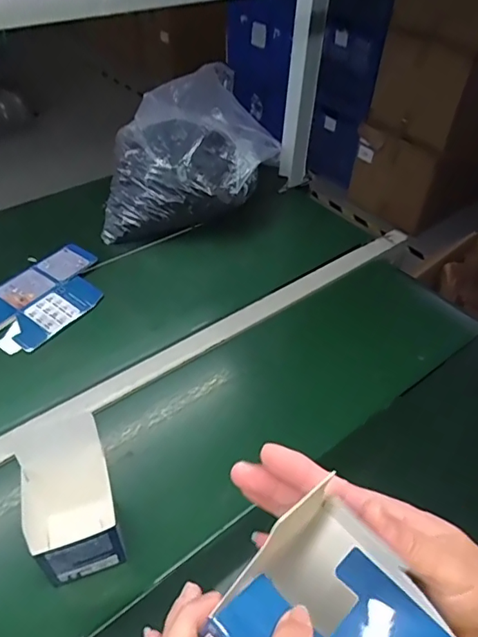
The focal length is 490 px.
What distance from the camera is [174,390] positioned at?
73.6 centimetres

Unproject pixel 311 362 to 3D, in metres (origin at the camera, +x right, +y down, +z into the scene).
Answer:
(0.117, 0.071, 0.801)

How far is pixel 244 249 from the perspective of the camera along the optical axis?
105.2 centimetres

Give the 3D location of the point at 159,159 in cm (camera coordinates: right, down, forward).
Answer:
(-14.8, -29.5, 92.0)

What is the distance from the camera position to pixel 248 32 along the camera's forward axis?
83.62 inches

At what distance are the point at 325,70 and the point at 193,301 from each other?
1.628 meters

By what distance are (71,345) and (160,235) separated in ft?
0.941

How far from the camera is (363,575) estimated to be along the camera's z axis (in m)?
0.239

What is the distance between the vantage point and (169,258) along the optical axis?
3.140 feet

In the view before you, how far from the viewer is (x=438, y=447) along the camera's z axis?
78.7cm

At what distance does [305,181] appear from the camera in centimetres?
113.1

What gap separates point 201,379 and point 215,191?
0.373 meters

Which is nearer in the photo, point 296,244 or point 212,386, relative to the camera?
point 212,386

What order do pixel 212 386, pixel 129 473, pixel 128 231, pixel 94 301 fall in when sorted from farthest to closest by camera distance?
1. pixel 128 231
2. pixel 94 301
3. pixel 212 386
4. pixel 129 473

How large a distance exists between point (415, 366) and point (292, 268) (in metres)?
0.493

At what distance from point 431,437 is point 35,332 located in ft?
2.126

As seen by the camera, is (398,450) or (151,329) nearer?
(398,450)

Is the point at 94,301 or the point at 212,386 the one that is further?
the point at 94,301

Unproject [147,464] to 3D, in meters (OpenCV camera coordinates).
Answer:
(-0.124, 0.198, 0.672)

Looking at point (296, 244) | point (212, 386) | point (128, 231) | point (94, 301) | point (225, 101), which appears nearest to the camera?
point (212, 386)

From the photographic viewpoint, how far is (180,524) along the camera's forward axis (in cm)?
65.4

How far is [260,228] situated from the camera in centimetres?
118.0

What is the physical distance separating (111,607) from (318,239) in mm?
832
